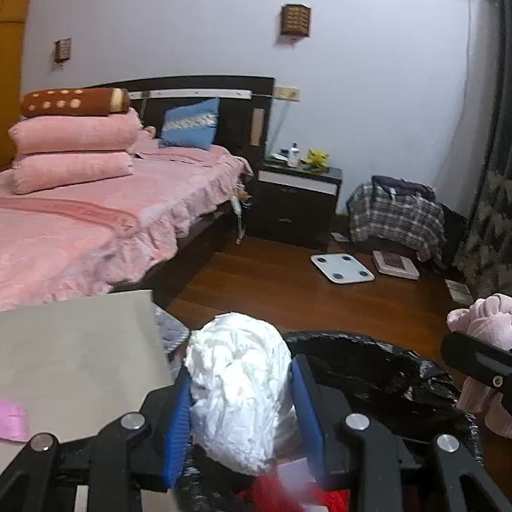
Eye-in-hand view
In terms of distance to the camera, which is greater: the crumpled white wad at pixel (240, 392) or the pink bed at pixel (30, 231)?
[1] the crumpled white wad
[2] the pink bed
2
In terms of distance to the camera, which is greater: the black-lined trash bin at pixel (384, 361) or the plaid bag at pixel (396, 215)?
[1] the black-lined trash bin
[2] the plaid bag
2
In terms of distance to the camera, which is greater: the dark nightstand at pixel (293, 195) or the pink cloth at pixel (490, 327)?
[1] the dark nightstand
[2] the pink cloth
1
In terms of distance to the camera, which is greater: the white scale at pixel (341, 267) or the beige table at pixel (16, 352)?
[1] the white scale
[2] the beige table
1
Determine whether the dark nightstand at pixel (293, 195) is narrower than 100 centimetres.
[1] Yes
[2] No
1
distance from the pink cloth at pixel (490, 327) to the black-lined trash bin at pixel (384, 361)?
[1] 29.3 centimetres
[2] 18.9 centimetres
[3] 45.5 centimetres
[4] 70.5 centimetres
1
